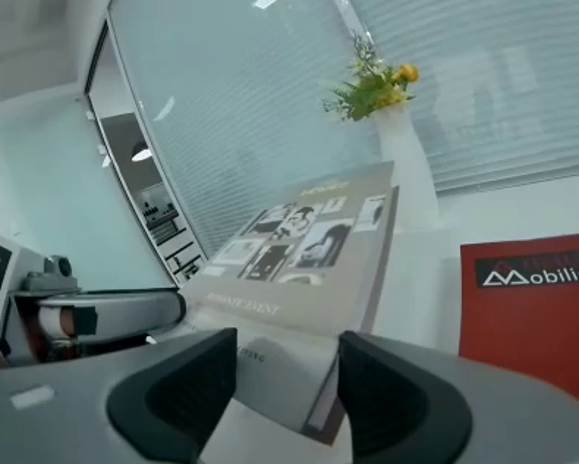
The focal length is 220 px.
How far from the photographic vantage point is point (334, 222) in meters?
0.167

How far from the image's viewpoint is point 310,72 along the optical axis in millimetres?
520

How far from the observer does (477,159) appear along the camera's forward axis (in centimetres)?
41.8

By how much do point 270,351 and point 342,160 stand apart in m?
0.573

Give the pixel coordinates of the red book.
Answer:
[562,310]

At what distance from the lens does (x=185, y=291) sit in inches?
7.36

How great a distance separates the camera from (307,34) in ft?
1.536

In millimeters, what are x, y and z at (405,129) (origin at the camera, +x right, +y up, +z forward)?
(211, 183, 352)

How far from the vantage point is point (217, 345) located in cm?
9.3

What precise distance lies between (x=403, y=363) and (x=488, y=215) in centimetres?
43.5

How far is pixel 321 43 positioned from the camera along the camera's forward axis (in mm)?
464

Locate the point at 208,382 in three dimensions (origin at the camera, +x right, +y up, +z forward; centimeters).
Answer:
(-3.5, -6.6, 8.3)

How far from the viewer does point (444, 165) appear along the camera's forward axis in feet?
1.524

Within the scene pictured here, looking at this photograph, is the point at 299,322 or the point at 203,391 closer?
the point at 203,391

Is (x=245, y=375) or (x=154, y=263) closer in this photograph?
(x=245, y=375)

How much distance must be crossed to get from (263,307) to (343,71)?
23.28 inches

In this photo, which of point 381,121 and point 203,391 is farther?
point 381,121

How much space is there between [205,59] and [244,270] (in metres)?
0.867
